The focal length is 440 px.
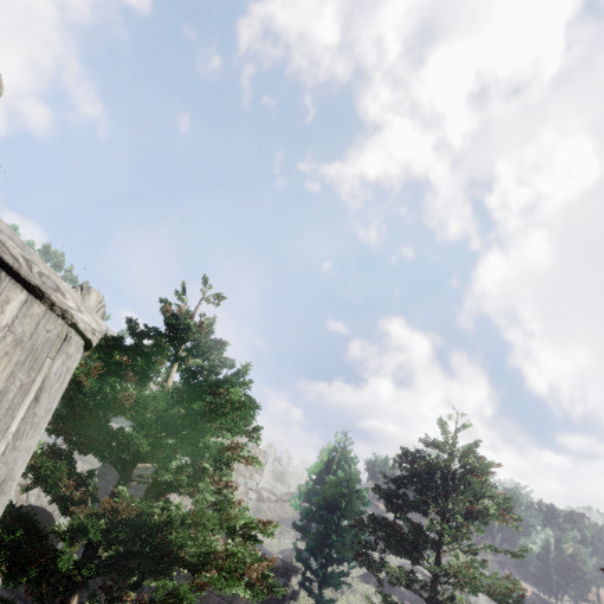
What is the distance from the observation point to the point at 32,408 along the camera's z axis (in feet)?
14.7

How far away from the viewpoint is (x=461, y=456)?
1841 centimetres

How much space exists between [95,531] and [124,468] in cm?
247

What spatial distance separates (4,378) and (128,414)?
2534 millimetres

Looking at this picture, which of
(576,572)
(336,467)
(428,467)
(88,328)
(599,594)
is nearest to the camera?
(88,328)

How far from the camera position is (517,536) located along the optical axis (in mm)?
72570

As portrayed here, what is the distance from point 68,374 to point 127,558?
4989 mm

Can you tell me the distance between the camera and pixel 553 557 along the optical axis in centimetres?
6077

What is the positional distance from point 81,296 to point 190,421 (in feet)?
11.7

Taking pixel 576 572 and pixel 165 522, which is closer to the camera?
pixel 165 522

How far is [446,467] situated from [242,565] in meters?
13.0

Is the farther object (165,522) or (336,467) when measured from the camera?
(336,467)

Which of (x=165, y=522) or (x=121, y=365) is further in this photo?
(x=121, y=365)

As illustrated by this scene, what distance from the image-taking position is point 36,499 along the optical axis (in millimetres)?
17470

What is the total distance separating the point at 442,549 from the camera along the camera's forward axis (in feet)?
56.5

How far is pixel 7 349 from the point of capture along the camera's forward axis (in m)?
4.37

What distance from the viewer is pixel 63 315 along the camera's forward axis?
4.83 meters

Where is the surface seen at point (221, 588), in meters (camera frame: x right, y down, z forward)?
(-1.09, 3.78, 5.95)

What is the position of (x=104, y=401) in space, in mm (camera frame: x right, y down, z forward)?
(-3053, 1529, 6729)

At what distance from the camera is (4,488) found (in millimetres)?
4221

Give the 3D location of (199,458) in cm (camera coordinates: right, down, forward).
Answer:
(-179, 268, 761)

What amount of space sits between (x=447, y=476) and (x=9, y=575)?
16.6 meters

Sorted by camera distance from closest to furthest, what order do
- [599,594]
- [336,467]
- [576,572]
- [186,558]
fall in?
[186,558], [336,467], [576,572], [599,594]
